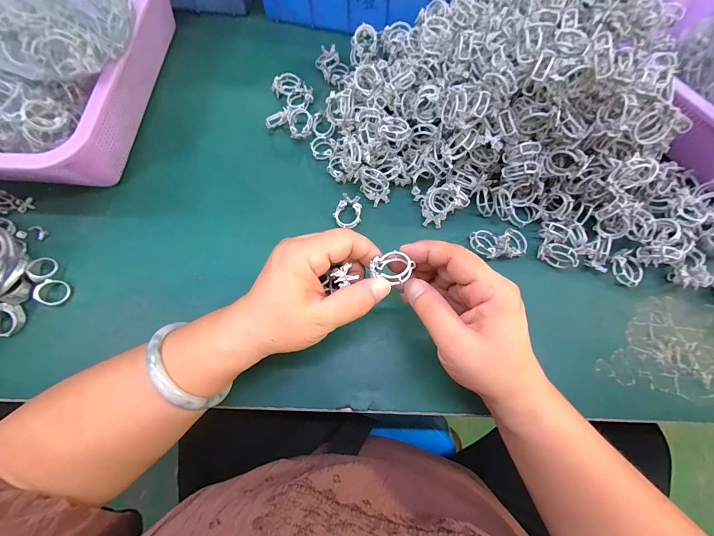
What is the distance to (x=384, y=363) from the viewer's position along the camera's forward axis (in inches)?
10.85

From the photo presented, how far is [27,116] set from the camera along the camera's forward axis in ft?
0.865

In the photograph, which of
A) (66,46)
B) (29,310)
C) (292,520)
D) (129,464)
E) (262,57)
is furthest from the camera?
(262,57)

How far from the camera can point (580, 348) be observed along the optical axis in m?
0.278

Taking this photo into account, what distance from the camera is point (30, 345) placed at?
27.5 centimetres

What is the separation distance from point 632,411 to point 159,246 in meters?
0.439

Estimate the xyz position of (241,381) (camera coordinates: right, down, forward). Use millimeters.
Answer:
(-96, 95, 266)

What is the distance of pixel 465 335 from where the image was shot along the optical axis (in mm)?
195

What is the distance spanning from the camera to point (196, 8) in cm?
41.4

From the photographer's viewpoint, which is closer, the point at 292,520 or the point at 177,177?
the point at 292,520

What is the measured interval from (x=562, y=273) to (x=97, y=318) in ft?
1.400

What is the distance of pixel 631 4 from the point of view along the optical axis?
240 mm

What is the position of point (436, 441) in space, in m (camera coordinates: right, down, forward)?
(0.120, 0.260, 0.477)

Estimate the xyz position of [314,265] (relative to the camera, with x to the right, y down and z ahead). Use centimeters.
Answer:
(-2.8, -0.2, 20.7)

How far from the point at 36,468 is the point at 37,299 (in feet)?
0.515

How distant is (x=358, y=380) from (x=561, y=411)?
14.6 centimetres

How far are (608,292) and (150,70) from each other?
525 mm

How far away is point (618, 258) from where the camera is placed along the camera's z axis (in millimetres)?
290

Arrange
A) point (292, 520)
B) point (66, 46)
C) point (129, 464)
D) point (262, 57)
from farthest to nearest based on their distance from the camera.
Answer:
point (262, 57), point (66, 46), point (129, 464), point (292, 520)

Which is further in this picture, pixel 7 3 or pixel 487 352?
pixel 7 3

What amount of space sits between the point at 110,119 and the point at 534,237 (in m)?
0.403

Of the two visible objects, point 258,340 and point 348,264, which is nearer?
point 258,340

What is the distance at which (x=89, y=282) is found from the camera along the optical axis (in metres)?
0.295
